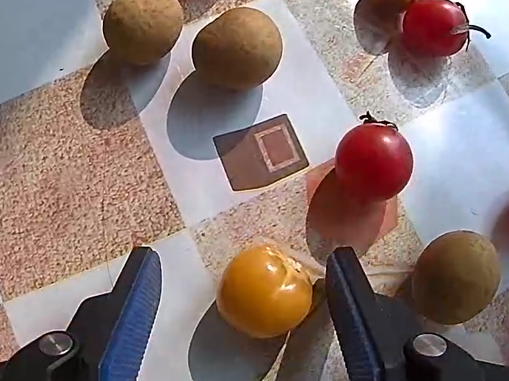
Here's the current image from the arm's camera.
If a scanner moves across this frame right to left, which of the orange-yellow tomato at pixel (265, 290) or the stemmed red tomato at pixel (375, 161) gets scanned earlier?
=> the stemmed red tomato
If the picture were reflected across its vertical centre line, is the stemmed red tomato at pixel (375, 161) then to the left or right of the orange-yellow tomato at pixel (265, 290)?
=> left
